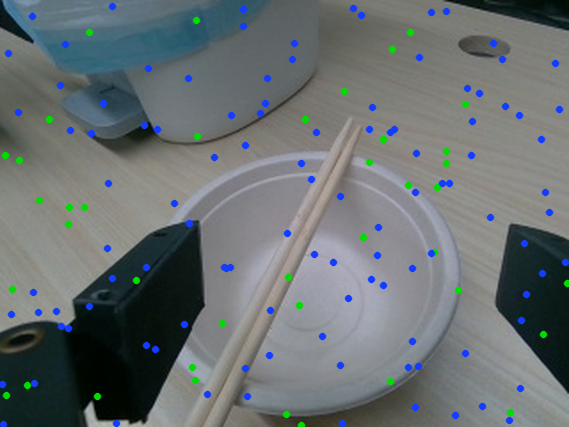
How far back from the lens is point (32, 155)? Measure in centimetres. About 30.8cm
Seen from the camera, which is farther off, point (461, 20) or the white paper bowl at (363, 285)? Point (461, 20)
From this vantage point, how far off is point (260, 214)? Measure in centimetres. About 21.3cm
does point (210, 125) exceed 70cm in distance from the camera Nope
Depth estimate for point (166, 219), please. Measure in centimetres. About 24.9cm
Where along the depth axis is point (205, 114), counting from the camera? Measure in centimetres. About 27.9cm
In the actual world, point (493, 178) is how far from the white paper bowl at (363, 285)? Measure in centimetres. About 12.3cm
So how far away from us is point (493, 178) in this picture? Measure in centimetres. About 24.7cm
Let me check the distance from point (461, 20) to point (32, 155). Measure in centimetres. About 43.6cm
